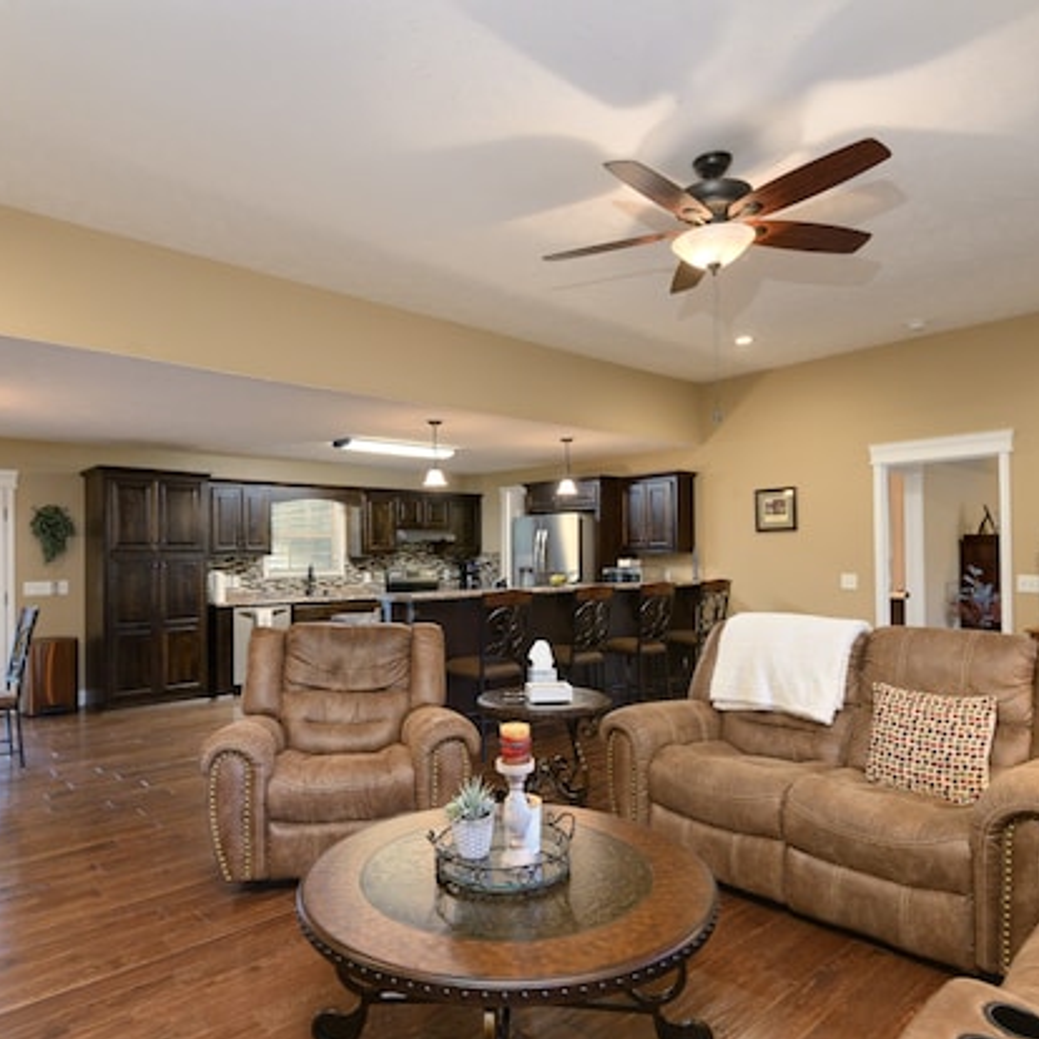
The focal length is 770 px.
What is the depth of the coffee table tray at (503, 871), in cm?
208.6
